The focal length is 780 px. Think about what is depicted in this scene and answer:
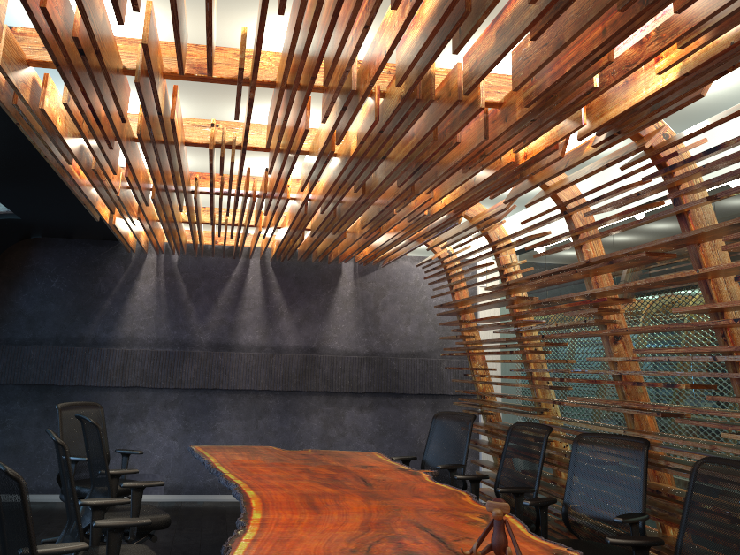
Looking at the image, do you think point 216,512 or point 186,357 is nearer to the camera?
point 216,512

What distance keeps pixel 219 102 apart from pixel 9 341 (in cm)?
535

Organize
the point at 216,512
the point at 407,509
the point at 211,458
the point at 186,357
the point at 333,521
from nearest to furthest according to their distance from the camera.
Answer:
the point at 333,521 → the point at 407,509 → the point at 211,458 → the point at 216,512 → the point at 186,357

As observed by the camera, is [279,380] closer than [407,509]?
No

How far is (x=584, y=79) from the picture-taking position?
350cm

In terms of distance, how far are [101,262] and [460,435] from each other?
5.16 metres

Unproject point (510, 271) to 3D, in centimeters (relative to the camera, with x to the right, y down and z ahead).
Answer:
(133, -6, 746)

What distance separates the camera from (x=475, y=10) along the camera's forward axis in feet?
9.57

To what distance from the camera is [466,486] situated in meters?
7.28

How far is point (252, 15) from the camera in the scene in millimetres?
4322

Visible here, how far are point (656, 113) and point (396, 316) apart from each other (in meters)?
6.92

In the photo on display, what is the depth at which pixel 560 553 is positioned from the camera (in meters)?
3.82

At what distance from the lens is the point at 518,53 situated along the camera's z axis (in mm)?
3581

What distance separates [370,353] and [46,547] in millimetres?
6991

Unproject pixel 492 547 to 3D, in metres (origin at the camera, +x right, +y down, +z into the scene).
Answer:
(0.54, 1.18, 3.72)

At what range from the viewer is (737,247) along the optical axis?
387 centimetres

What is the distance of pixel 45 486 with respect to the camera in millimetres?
9589

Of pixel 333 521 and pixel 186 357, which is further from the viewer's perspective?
pixel 186 357

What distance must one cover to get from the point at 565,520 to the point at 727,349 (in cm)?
186

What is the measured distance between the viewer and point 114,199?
662 centimetres

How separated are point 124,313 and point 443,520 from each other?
647cm

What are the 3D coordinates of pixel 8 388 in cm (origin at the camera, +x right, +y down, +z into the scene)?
(-432, 130, 960)

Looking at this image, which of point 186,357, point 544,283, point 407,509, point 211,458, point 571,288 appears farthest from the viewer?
point 186,357
